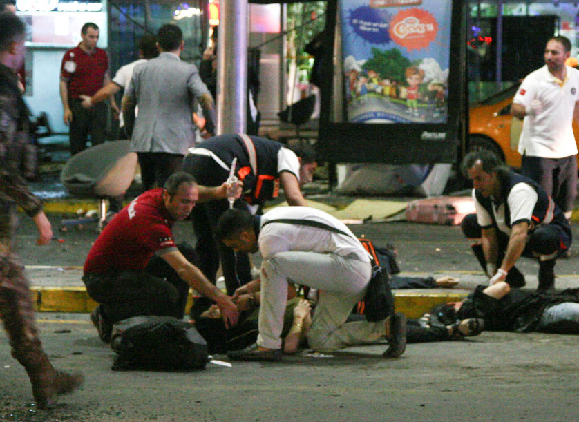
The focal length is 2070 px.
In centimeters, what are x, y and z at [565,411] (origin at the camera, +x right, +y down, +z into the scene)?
(122, 89, 917)

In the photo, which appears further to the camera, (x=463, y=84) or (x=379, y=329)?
(x=463, y=84)

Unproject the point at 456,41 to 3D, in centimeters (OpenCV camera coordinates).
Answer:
(192, -195, 2383)

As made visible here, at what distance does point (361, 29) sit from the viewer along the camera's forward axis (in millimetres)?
24235

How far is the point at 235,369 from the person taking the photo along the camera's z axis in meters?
11.6

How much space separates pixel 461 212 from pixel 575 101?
4.58 metres

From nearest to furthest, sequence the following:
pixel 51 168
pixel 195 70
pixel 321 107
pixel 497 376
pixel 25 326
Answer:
1. pixel 25 326
2. pixel 497 376
3. pixel 195 70
4. pixel 321 107
5. pixel 51 168

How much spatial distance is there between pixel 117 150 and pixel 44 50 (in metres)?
17.1

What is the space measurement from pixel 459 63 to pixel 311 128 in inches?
300

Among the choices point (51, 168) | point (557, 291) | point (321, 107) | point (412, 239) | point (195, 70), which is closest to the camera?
point (557, 291)

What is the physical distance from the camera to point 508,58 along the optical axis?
104 ft

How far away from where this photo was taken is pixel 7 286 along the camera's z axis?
29.3ft

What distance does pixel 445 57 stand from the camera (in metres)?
24.0

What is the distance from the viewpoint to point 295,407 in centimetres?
945

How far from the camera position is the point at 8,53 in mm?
8835

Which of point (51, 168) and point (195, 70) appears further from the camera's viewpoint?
point (51, 168)

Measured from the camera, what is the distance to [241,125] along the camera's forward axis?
1564cm

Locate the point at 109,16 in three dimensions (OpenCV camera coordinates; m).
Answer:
(-2.88, -3.12, 33.12)

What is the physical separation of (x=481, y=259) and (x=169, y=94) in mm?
2906

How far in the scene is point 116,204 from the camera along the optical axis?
19920 mm

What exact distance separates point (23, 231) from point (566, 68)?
669 cm

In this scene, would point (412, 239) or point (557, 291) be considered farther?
point (412, 239)

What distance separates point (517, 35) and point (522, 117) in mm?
13312
